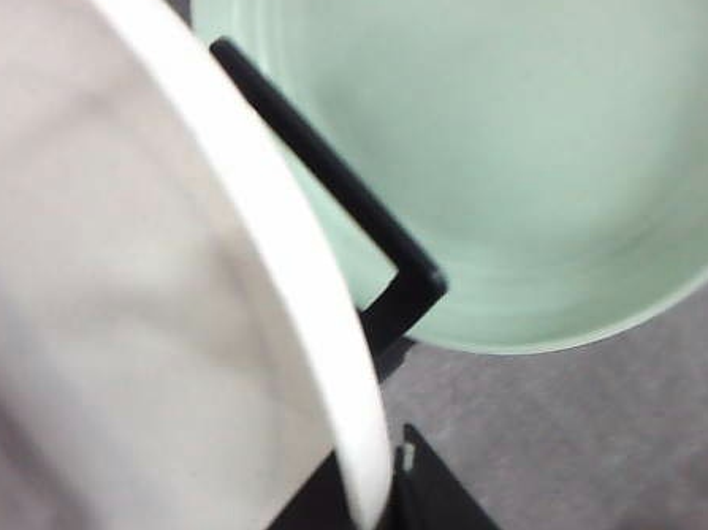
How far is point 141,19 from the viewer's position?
0.10 meters

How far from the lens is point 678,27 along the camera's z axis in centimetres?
20.4

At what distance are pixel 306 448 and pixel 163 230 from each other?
4.9 cm

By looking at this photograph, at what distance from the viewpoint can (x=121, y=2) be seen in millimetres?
94

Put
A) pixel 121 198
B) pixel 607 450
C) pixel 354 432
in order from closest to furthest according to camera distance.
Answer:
pixel 354 432, pixel 121 198, pixel 607 450

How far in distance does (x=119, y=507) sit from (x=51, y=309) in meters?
0.05

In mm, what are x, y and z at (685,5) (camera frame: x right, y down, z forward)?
(93, -73, 202)

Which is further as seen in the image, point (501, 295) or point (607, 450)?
point (607, 450)

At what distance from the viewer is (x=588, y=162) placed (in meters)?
0.23

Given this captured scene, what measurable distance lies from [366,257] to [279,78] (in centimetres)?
7.6

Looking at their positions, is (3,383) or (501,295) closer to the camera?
(3,383)

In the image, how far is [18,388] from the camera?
182 millimetres

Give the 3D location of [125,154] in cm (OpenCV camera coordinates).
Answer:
(-4.2, -2.1, 13.6)

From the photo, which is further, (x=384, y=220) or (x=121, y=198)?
(x=384, y=220)

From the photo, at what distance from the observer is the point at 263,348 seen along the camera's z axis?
0.440ft

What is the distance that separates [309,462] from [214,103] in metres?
0.07

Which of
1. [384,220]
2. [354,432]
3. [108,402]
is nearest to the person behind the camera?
[354,432]

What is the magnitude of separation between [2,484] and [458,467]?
6.25 inches

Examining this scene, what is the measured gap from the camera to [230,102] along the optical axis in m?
0.10

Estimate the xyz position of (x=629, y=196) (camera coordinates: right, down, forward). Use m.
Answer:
(0.086, -0.021, 0.222)

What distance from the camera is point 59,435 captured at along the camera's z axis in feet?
0.58

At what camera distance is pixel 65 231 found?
0.496ft

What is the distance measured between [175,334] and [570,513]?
19.8cm
